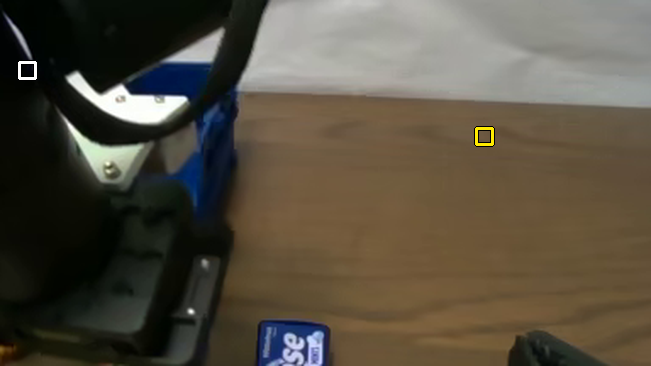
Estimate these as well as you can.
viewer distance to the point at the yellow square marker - 55.3 cm
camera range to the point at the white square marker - 14.5 cm
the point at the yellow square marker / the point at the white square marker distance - 47.0 cm
